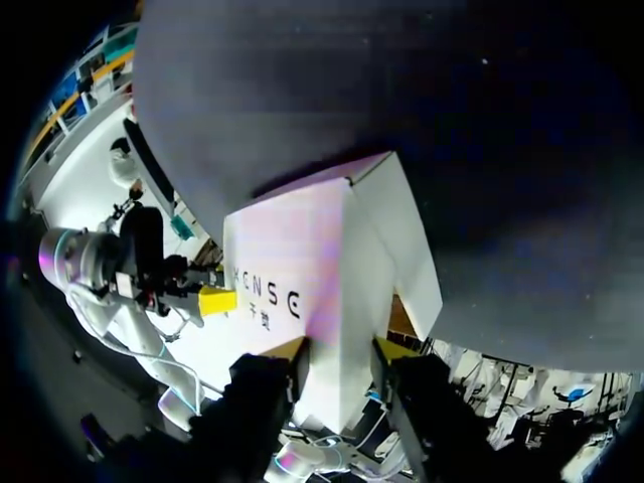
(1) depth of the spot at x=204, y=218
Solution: Close to 498 millimeters.
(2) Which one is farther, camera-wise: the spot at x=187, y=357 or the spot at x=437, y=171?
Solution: The farther one is the spot at x=187, y=357.
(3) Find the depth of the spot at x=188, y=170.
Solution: About 311 millimeters from the camera.
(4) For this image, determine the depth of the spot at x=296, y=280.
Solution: I'd estimate 107 millimeters.
